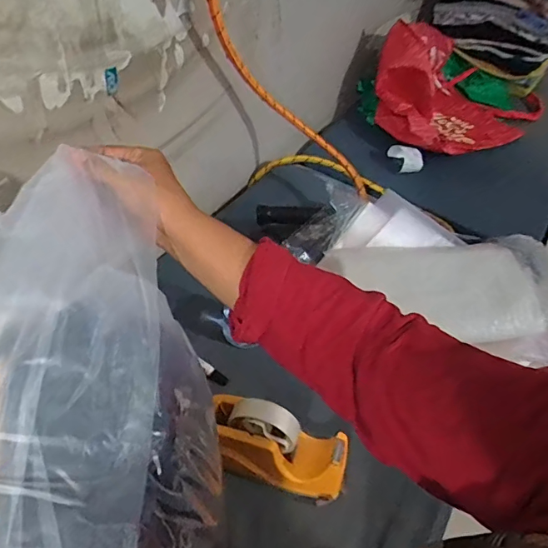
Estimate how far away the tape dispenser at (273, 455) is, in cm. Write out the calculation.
Endpoints: (216, 423), (347, 468)
Physical span ≈ 17.4 cm
Span in the image = √((347 − 216)² + (468 − 423)²) = 139 px
Focal length ≈ 470 px
Depth = focal length × physical span / span in the image = 470 × 17.4 / 139 = 58.8 cm
